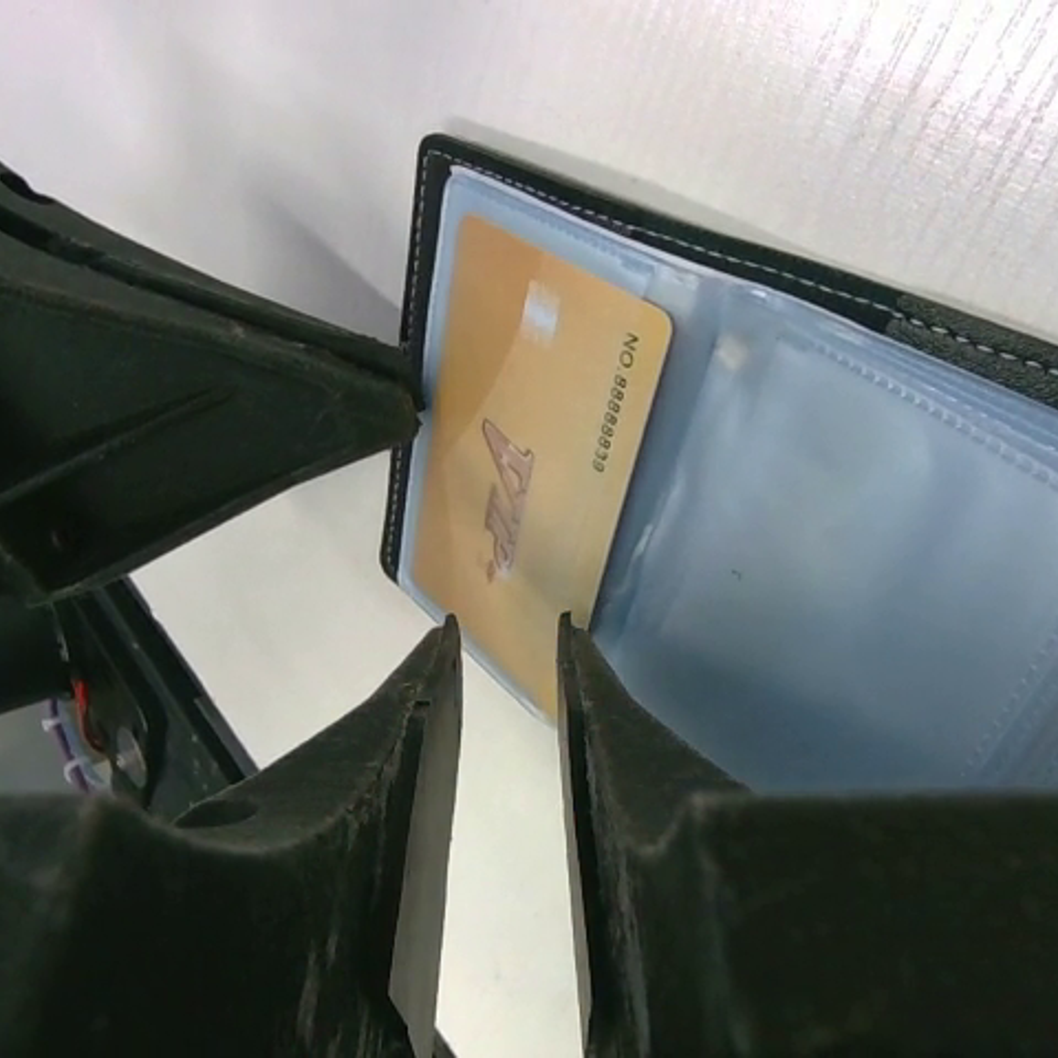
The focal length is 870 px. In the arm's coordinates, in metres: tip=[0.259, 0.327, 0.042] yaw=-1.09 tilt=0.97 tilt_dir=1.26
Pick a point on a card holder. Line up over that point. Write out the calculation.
Card holder: pixel (898, 574)
Spot straight below the gripper: (582, 621)
Error right in the image: about 0.058 m
Error up in the image: about 0.020 m
Image right, in the arm's axes = (cos(yaw), sin(yaw)) = (cos(-1.09), sin(-1.09)) = (0.462, -0.887)
Image up, in the arm's axes = (-sin(yaw), cos(yaw)) = (0.887, 0.462)
Move = error right * image right + error up * image up = 0.058 * (0.462, -0.887) + 0.020 * (0.887, 0.462) = (0.045, -0.042) m
Goal = tip + move = (0.259, 0.327) + (0.045, -0.042) = (0.304, 0.285) m
Distance to move = sqrt(0.045^2 + (-0.042)^2) = 0.062 m
Lined up before the move (within 0.02 m)? 0.062 >= 0.02, so no
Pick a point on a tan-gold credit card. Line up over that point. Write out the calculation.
Tan-gold credit card: pixel (549, 353)
Spot straight below the gripper: (582, 621)
Error right in the image: about -0.006 m
Error up in the image: about 0.048 m
Image right, in the arm's axes = (cos(yaw), sin(yaw)) = (cos(-1.09), sin(-1.09)) = (0.462, -0.887)
Image up, in the arm's axes = (-sin(yaw), cos(yaw)) = (0.887, 0.462)
Move = error right * image right + error up * image up = -0.006 * (0.462, -0.887) + 0.048 * (0.887, 0.462) = (0.040, 0.027) m
Goal = tip + move = (0.259, 0.327) + (0.040, 0.027) = (0.299, 0.354) m
Distance to move = sqrt(0.040^2 + 0.027^2) = 0.048 m
Lined up before the move (within 0.02 m)? 0.048 >= 0.02, so no
